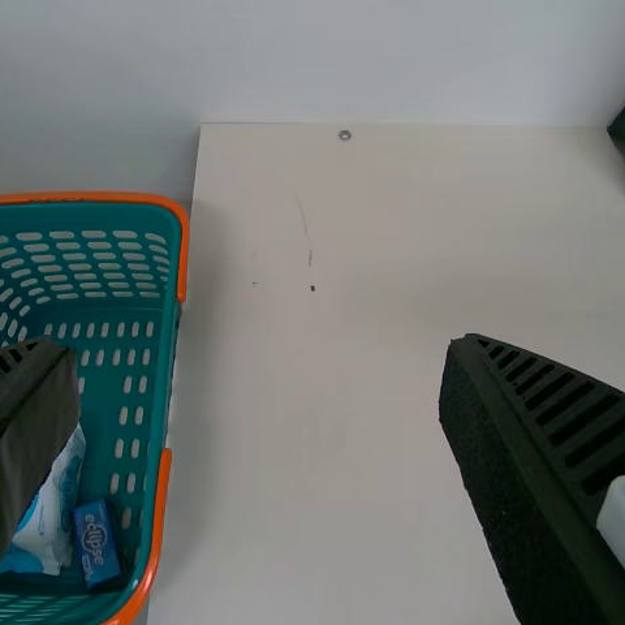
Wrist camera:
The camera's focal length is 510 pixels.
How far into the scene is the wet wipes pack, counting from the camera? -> Around 49.3cm
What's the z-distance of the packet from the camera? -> Around 50.4cm
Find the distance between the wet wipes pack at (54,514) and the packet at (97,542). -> Around 5.1cm
